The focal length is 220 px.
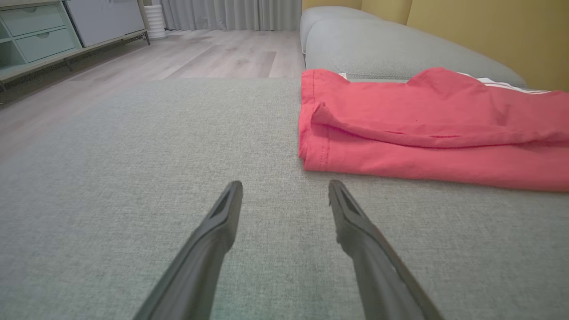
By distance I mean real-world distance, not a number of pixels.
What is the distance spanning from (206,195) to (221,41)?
2.840 meters

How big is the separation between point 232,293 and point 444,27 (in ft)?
4.439

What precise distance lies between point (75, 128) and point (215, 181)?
0.225m

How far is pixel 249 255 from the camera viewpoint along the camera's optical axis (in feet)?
0.443

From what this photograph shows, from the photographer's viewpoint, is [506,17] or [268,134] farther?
[506,17]

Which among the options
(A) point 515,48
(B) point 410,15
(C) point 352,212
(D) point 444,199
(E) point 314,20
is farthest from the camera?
(E) point 314,20

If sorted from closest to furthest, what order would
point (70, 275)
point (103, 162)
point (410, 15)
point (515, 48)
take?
point (70, 275), point (103, 162), point (515, 48), point (410, 15)

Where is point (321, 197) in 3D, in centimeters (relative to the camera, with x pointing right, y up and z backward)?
(2.8, -2.0, -16.5)

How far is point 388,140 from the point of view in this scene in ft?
0.643

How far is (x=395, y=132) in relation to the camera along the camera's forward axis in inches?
7.91

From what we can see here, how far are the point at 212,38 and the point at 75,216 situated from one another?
3.021m

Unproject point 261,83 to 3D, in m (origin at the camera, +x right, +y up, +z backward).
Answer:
(-0.039, 0.143, -0.355)

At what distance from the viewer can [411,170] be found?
17.3 cm

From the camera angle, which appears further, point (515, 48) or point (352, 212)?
point (515, 48)

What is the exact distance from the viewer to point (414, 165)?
0.173 m

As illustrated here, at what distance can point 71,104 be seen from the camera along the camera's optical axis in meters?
1.157

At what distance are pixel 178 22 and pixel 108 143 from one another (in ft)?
12.576

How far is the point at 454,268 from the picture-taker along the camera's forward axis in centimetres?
12.7

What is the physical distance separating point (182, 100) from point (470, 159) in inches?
13.34

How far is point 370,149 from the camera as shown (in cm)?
18.5

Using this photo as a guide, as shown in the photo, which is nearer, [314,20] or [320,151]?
[320,151]

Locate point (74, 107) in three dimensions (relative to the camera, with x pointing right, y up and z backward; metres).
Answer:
(-1.132, 0.341, -1.120)

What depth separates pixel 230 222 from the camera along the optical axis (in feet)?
0.277
